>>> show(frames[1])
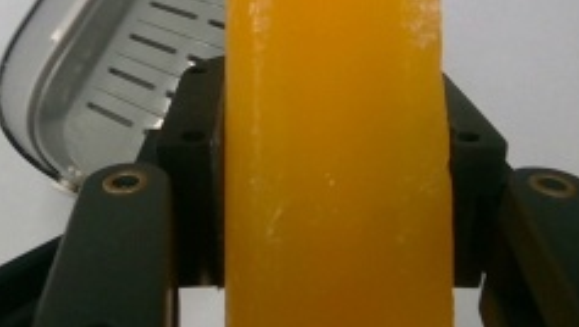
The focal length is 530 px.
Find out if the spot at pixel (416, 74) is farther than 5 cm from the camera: Yes.
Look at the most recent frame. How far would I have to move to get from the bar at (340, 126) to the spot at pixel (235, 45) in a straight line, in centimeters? 2.0 cm.
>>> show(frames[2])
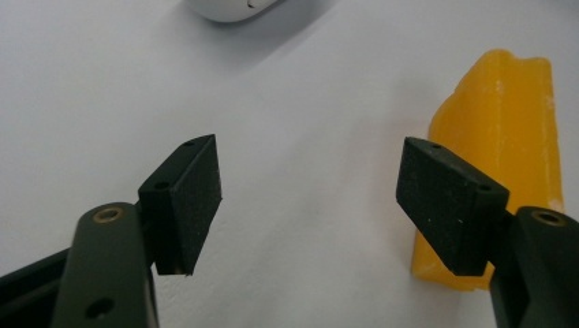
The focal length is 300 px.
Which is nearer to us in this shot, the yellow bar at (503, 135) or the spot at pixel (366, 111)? The yellow bar at (503, 135).
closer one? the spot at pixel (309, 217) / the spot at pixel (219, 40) The spot at pixel (309, 217).
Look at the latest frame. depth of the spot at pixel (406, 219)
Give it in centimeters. 17.7 cm.
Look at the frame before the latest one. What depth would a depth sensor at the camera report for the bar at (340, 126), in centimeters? 7.8 cm.
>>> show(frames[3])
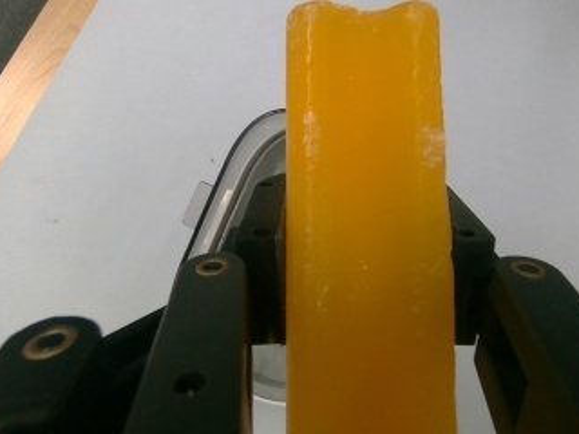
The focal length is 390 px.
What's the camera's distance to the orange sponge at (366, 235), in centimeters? 7.7 cm.
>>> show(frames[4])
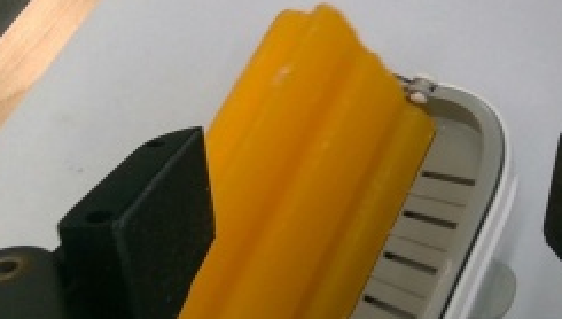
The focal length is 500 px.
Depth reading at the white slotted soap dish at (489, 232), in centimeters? 16.0 cm.
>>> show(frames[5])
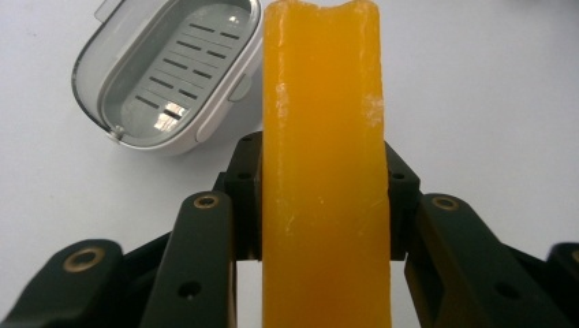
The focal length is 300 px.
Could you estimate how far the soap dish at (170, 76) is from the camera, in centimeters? 19.3 cm.
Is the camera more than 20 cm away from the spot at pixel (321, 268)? No.
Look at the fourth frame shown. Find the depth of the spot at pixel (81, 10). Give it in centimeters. 31.7 cm.
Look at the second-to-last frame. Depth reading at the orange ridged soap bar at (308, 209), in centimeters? 16.7 cm.
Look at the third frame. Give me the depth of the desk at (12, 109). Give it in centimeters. 30.0 cm.
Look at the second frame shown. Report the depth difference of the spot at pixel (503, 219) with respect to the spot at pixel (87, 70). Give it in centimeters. -14.0 cm.
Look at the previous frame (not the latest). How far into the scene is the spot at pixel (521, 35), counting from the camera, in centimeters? 22.8 cm.
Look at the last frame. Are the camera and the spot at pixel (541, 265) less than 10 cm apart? Yes.
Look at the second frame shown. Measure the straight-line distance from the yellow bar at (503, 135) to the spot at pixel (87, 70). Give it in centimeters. 26.1 cm.
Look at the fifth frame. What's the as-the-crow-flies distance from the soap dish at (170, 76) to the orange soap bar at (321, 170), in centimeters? 15.6 cm.
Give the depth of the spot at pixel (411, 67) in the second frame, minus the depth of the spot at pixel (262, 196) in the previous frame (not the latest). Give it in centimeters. 6.2 cm.
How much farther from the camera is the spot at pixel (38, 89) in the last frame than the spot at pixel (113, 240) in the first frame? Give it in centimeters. 17.4 cm.
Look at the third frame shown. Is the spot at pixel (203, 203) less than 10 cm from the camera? No.
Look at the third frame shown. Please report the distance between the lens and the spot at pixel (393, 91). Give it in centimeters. 8.0 cm.
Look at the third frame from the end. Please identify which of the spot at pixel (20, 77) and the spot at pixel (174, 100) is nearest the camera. The spot at pixel (174, 100).
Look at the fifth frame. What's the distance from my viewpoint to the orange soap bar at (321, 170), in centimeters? 7.8 cm.
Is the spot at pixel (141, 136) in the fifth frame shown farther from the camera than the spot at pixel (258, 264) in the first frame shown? Yes.
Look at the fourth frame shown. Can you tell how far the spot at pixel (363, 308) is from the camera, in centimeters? 16.6 cm.
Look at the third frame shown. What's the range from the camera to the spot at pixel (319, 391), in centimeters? 7.5 cm.
